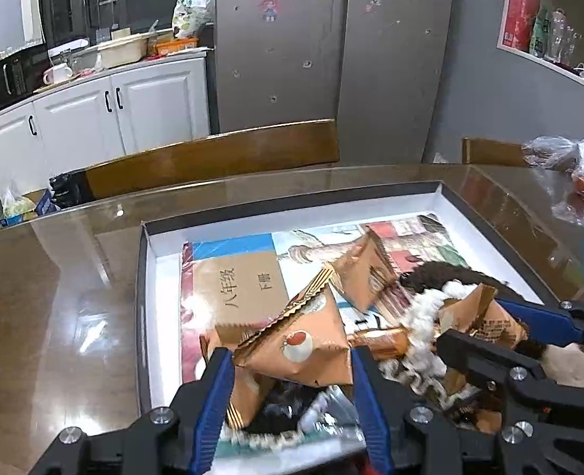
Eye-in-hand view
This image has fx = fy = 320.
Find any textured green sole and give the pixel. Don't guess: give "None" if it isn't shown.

None

